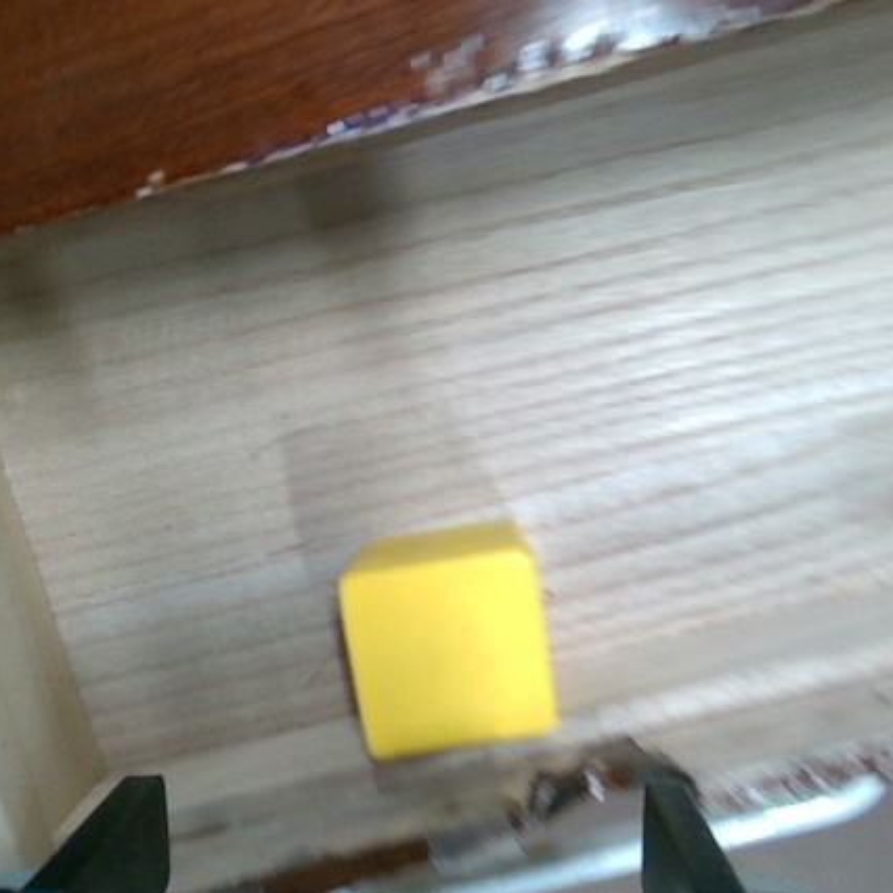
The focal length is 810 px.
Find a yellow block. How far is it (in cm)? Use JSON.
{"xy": [441, 608], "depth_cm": 20.3}
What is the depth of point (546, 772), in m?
0.203
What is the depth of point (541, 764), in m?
0.206
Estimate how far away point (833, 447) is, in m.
0.245
